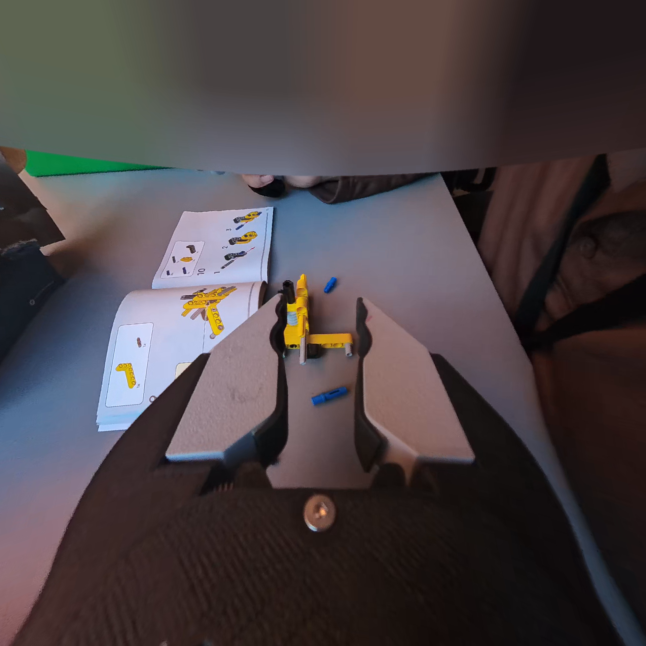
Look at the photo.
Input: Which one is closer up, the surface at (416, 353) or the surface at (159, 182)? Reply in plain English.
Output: Looking at the surface at (416, 353) and the surface at (159, 182), what sits nearer the lens is the surface at (416, 353).
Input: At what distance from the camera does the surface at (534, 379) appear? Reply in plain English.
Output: The z-distance from the camera to the surface at (534, 379) is 0.182 m.
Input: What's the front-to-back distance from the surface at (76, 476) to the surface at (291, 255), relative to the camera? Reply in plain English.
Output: Along the viewing axis, the surface at (291, 255) lies beyond the surface at (76, 476) by 0.106 m.
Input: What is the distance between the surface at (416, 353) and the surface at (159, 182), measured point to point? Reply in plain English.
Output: The direct distance between the surface at (416, 353) and the surface at (159, 182) works out to 0.403 m.
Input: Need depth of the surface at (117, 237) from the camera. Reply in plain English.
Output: The depth of the surface at (117, 237) is 0.285 m.
